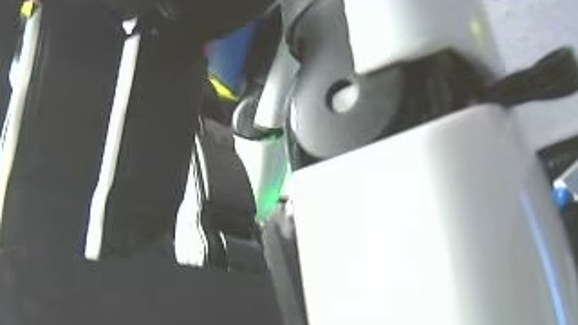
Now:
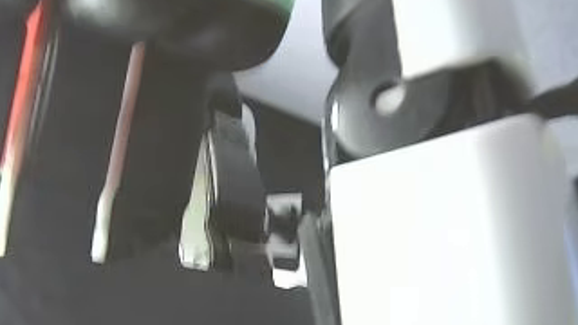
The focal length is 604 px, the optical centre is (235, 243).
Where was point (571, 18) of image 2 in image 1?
out of view
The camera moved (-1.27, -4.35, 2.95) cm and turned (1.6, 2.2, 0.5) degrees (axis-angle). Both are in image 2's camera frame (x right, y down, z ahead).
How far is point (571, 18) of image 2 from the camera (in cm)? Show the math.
In image 1: out of view, so can't triangulate
Estimated depth ~ 40.1 cm
